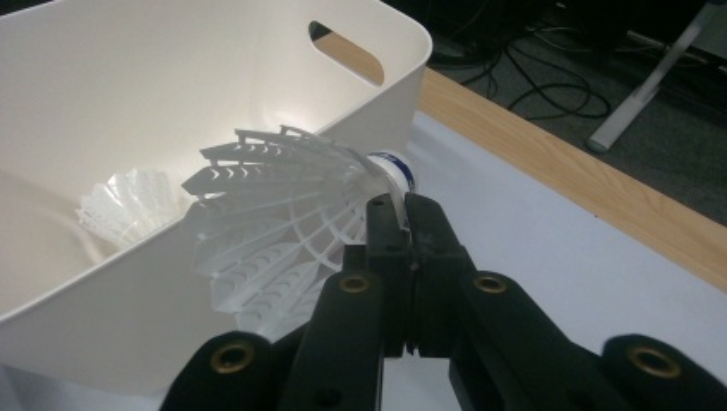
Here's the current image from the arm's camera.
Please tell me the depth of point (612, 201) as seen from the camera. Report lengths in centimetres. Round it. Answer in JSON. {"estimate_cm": 37}
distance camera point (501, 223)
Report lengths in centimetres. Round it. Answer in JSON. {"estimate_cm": 32}
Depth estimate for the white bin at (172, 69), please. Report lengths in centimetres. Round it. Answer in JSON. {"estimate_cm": 29}
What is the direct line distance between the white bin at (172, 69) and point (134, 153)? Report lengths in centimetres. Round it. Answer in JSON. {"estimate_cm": 8}
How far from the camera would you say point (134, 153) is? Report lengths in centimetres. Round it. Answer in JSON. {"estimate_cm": 31}
